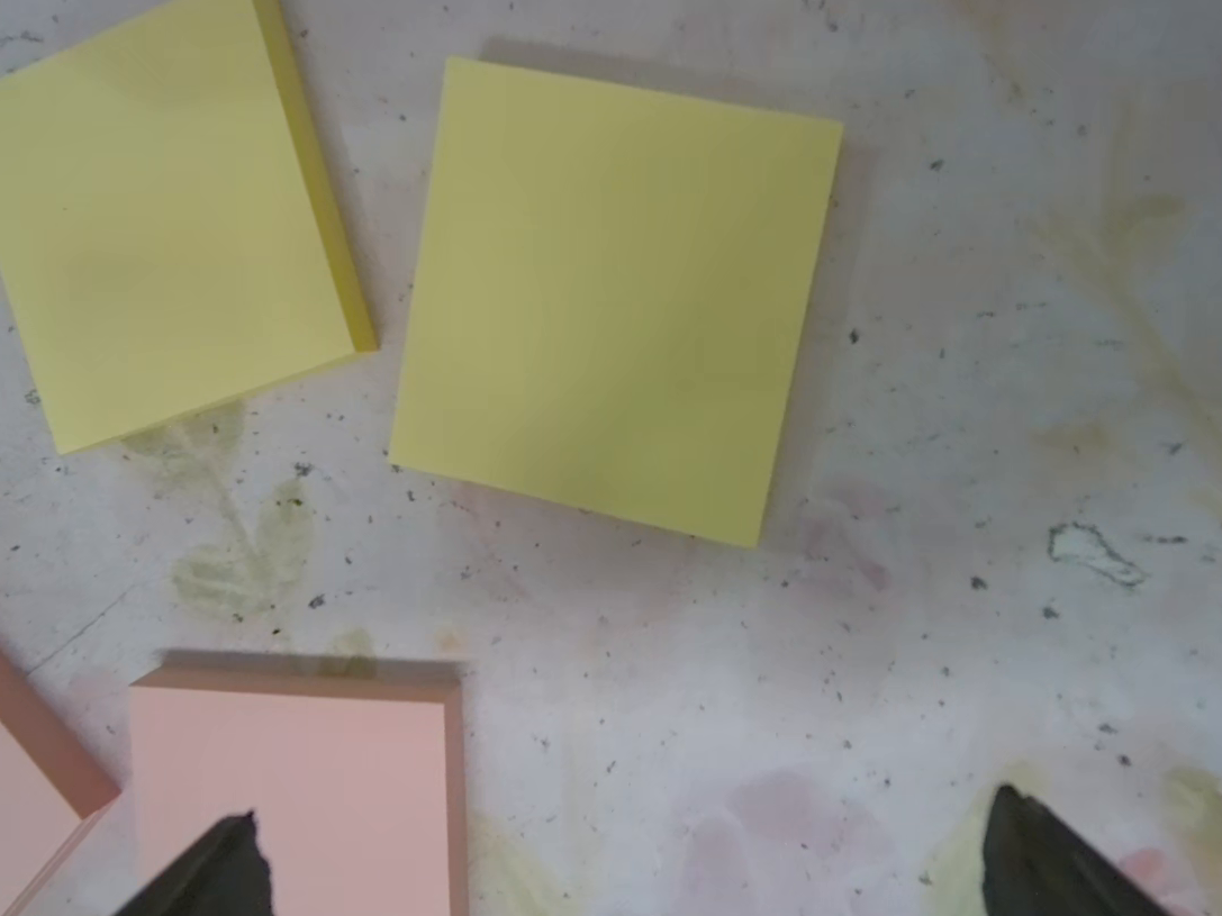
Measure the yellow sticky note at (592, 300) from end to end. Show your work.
True size: about 7.7 cm
Endpoints: (417, 271), (799, 335)
Apparent size = sqrt((799 - 417)^2 + (335 - 271)^2) = 387 px
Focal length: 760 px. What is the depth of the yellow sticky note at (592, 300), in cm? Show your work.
Distance = focal length * true size / apparent size = 760 * 7.7 / 387 = 15.1 cm
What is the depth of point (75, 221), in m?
0.166
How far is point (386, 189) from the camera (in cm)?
16.5
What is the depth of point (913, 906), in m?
0.158
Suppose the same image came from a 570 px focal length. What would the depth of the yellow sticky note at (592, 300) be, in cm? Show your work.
Distance = focal length * true size / apparent size = 570 * 7.7 / 387 = 11.3 cm
